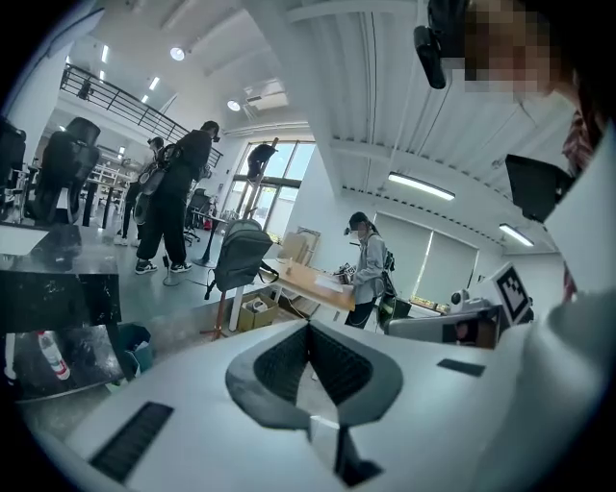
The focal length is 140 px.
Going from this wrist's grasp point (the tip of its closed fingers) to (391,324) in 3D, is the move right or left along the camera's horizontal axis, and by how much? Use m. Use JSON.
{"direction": "right", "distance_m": 0.088}

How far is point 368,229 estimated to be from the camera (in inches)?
49.47

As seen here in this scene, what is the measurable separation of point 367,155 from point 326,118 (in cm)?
83.9

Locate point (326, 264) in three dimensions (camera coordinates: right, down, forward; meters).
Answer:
(0.571, 0.487, 3.968)

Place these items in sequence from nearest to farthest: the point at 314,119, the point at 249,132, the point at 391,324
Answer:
1. the point at 391,324
2. the point at 314,119
3. the point at 249,132

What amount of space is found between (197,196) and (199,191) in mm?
119

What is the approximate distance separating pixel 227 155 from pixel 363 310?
7.891 m

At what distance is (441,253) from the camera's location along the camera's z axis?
310.2 centimetres

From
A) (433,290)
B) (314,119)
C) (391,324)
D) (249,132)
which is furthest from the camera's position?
(249,132)

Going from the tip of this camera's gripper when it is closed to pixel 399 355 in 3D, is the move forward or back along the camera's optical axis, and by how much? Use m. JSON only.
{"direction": "back", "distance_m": 0.056}

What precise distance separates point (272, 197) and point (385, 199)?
12.388 ft

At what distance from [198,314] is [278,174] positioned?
17.416ft

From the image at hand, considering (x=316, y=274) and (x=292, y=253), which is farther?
(x=292, y=253)

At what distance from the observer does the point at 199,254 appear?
2313 millimetres

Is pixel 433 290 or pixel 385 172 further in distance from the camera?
pixel 433 290

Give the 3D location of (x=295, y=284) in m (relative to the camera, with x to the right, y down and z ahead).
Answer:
(-0.076, 0.285, 1.070)

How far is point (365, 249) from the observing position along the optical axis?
1.260 meters

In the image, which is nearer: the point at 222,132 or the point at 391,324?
the point at 391,324

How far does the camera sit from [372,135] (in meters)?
1.746

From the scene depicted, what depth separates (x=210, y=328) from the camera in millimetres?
1164

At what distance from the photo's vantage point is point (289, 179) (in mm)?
4899

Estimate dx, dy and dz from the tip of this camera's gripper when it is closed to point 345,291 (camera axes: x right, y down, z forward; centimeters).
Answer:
(34.9, 35.6, 116.5)

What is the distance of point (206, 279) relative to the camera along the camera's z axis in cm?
153.0

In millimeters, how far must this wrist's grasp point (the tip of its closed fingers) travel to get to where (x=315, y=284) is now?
1150

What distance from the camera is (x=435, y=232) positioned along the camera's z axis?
318.9 cm

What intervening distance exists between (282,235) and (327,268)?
191.1 cm

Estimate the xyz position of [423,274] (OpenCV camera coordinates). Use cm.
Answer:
(312.1, 72.7, 323.4)
